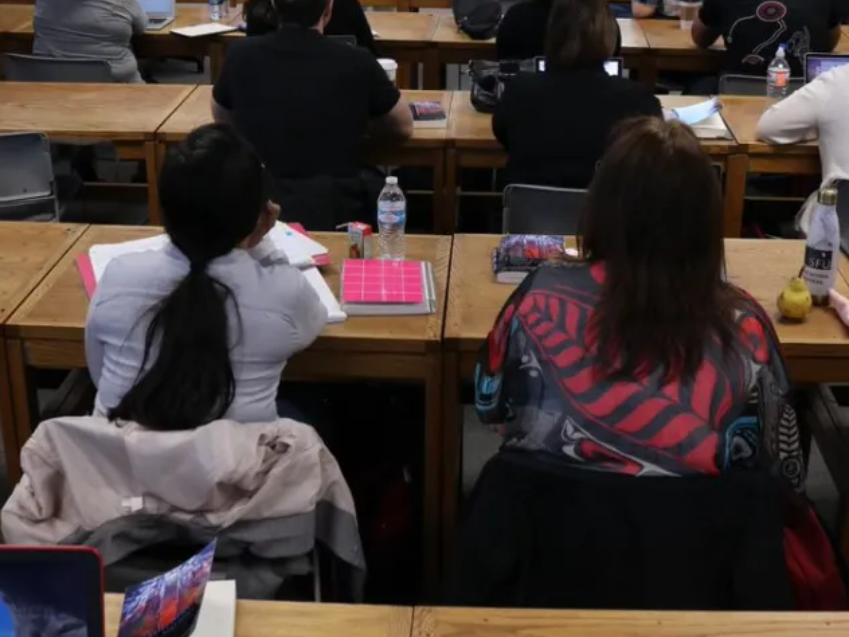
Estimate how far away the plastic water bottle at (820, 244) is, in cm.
264.8
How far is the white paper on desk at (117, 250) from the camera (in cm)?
285.7
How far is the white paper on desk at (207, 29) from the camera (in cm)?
550.8
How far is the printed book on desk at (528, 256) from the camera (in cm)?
285.2
